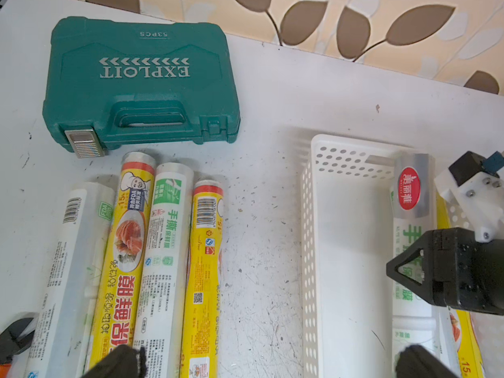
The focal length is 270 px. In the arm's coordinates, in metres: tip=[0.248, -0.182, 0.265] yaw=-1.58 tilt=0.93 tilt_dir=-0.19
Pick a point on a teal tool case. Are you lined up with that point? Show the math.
Teal tool case: pixel (140, 84)
Going straight down, the gripper lands at: (220, 347)
Offset right in the image ~ -0.136 m
Offset up in the image ~ 0.302 m
Image right, in the arm's axes = (cos(yaw), sin(yaw)) = (cos(-1.58), sin(-1.58)) = (-0.009, -1.000)
Image up, in the arm's axes = (-sin(yaw), cos(yaw)) = (1.000, -0.009)
Move = offset right * image right + offset up * image up = -0.136 * (-0.009, -1.000) + 0.302 * (1.000, -0.009) = (0.303, 0.133) m
Goal = tip + move = (0.248, -0.182) + (0.303, 0.133) = (0.551, -0.049) m
Length of the move = sqrt(0.303**2 + 0.133**2) = 0.331 m
Lined up (within 0.02 m)? 0.331 >= 0.02, so no
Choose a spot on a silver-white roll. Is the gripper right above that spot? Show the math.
Silver-white roll: pixel (408, 198)
Going straight down, the gripper lands at: (220, 347)
Offset right in the image ~ 0.202 m
Offset up in the image ~ 0.150 m
Image right, in the arm's axes = (cos(yaw), sin(yaw)) = (cos(-1.58), sin(-1.58)) = (-0.009, -1.000)
Image up, in the arm's axes = (-sin(yaw), cos(yaw)) = (1.000, -0.009)
Move = offset right * image right + offset up * image up = 0.202 * (-0.009, -1.000) + 0.150 * (1.000, -0.009) = (0.148, -0.203) m
Goal = tip + move = (0.248, -0.182) + (0.148, -0.203) = (0.396, -0.385) m
Length of the move = sqrt(0.148**2 + (-0.203)**2) = 0.251 m
Lined up (within 0.02 m)? 0.251 >= 0.02, so no
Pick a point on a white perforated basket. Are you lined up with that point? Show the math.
White perforated basket: pixel (350, 282)
Going straight down, the gripper lands at: (220, 347)
Offset right in the image ~ 0.175 m
Offset up in the image ~ 0.077 m
Image right, in the arm's axes = (cos(yaw), sin(yaw)) = (cos(-1.58), sin(-1.58)) = (-0.009, -1.000)
Image up, in the arm's axes = (-sin(yaw), cos(yaw)) = (1.000, -0.009)
Move = offset right * image right + offset up * image up = 0.175 * (-0.009, -1.000) + 0.077 * (1.000, -0.009) = (0.075, -0.176) m
Goal = tip + move = (0.248, -0.182) + (0.075, -0.176) = (0.323, -0.358) m
Length of the move = sqrt(0.075**2 + (-0.176)**2) = 0.191 m
Lined up (within 0.02 m)? 0.191 >= 0.02, so no
